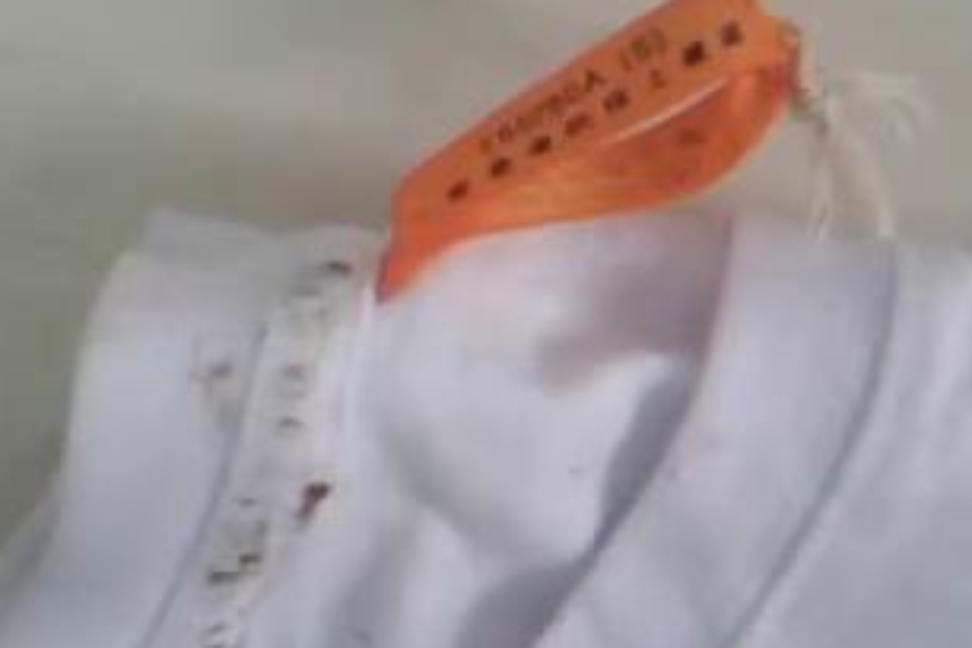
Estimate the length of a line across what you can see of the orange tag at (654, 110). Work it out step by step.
Real size ≈ 4.4 cm
Edges: (392, 226), (802, 45)
Size in the image = sqrt((802 - 392)^2 + (226 - 45)^2) = 448 px
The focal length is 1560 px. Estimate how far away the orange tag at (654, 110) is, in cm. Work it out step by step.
Depth = focal length * real size / size in the image = 1560 * 4.4 / 448 = 15.3 cm
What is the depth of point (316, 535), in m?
0.153
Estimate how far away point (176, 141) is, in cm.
19.4
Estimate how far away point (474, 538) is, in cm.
15.7
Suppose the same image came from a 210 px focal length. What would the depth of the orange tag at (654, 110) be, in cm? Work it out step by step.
Depth = focal length * real size / size in the image = 210 * 4.4 / 448 = 2.1 cm
